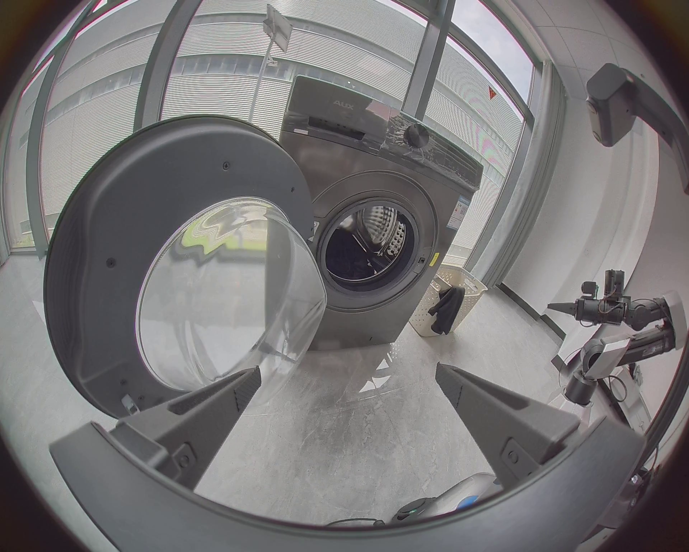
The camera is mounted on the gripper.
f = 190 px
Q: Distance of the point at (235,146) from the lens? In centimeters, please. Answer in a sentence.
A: The range from the camera to the point at (235,146) is 14.0 centimeters.
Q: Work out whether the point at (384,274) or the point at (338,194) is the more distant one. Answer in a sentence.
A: Comparing the point at (338,194) and the point at (384,274), the more distant object is the point at (384,274).
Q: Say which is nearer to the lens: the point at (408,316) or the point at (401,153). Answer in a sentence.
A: Of the point at (408,316) and the point at (401,153), nearest the camera position is the point at (401,153).
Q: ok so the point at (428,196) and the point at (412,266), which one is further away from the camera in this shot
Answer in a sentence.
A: In this photo, of the point at (428,196) and the point at (412,266), the more distant one is the point at (412,266).
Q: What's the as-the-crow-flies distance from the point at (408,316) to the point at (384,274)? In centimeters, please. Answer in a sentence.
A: The segment joining the point at (408,316) and the point at (384,274) has a length of 23.9 centimeters.
